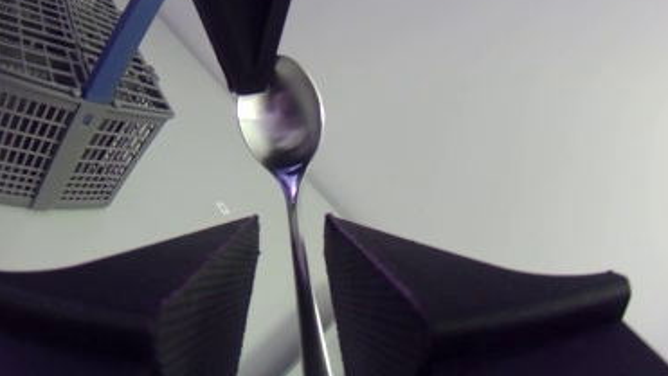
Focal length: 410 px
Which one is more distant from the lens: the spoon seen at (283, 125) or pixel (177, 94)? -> Pixel (177, 94)
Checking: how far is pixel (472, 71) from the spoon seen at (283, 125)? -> 56.9 cm
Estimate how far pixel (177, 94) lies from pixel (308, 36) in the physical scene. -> 25.8 cm
